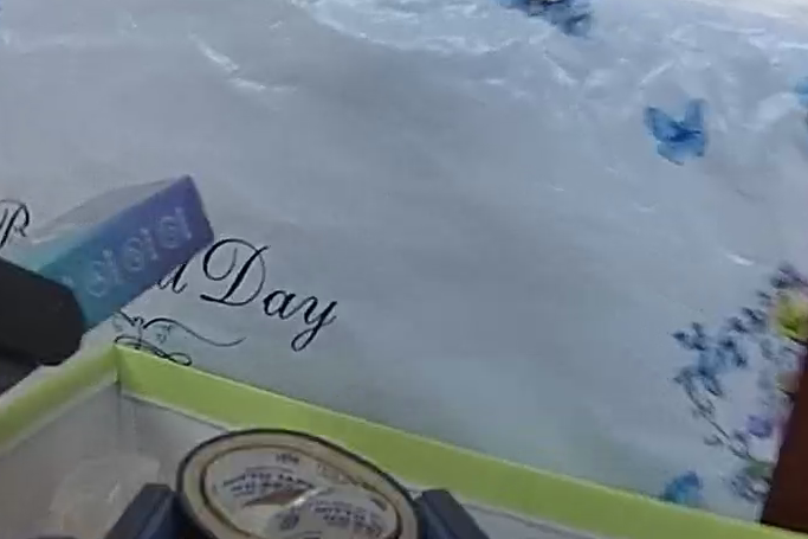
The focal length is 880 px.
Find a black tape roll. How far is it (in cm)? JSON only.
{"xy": [299, 532], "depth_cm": 12.2}
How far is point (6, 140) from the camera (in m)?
0.357
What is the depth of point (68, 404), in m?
0.331
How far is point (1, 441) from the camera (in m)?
0.300
